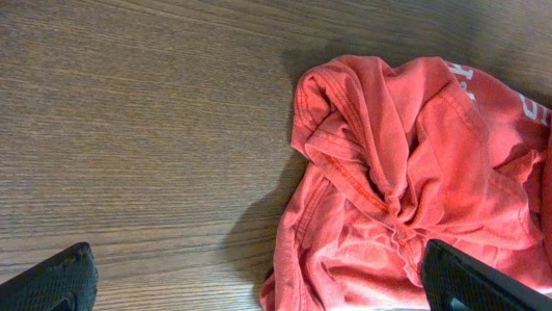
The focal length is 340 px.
fingertip plane to the lettered red cloth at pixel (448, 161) (millimeters):
177
the lettered red cloth sideways distance from gripper (millimeters; count right as positive):
160
